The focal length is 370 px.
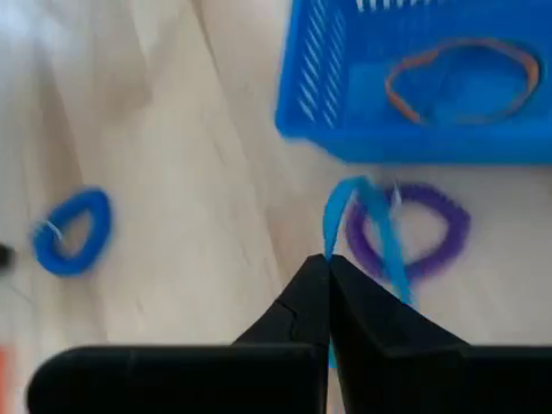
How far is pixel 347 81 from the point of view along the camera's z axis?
7.92 inches

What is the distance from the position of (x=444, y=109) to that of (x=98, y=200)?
0.205m

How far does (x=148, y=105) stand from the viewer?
0.251 meters

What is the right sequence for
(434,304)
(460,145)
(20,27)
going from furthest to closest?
(20,27) > (434,304) > (460,145)

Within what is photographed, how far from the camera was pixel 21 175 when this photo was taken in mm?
276

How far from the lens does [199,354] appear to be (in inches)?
1.41

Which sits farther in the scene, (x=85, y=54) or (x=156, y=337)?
(x=85, y=54)

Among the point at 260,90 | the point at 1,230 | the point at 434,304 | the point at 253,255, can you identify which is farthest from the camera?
the point at 1,230

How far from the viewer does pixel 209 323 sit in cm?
19.5

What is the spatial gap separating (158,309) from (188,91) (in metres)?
0.136

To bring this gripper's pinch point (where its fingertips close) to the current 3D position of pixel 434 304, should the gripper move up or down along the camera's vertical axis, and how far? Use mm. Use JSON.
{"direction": "down", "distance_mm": 23}

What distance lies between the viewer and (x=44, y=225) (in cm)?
24.2

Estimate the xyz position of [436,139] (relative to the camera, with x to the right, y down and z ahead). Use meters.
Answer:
(0.058, -0.024, 0.133)

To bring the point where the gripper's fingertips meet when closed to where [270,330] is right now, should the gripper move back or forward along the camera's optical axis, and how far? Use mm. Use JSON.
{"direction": "back", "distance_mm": 45}

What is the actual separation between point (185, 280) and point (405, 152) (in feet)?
0.434

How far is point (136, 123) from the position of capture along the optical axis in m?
0.251

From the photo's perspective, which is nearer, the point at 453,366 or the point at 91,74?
the point at 453,366

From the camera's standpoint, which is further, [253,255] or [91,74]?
[91,74]

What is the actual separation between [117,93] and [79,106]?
3.3 centimetres

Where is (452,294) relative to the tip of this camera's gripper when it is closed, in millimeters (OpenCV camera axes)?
(62, 18, 50)

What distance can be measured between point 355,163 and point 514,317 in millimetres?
98

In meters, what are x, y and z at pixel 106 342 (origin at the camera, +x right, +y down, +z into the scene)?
(-0.096, 0.077, 0.214)

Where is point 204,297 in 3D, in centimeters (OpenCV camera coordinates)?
(-3.8, 4.8, 20.0)

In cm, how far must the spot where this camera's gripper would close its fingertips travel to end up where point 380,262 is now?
7.0

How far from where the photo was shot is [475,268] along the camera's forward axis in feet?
0.518

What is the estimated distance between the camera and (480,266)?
15.8cm

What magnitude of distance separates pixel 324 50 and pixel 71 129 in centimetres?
19.2
